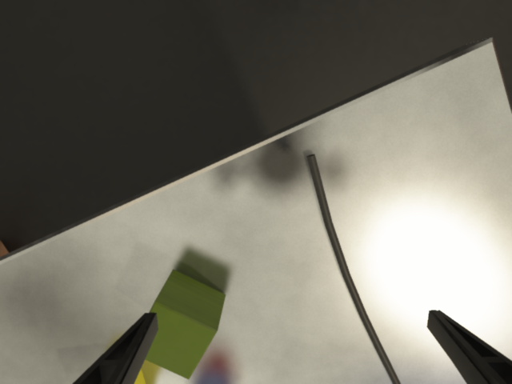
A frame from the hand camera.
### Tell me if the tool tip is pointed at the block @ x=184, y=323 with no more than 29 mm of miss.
No.

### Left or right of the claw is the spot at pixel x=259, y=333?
Left.

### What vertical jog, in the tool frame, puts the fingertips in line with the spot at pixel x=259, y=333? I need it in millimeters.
Down 74 mm.

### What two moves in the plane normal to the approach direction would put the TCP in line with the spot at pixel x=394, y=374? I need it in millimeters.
Right 77 mm, down 99 mm.

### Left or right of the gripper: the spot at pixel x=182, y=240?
Left.

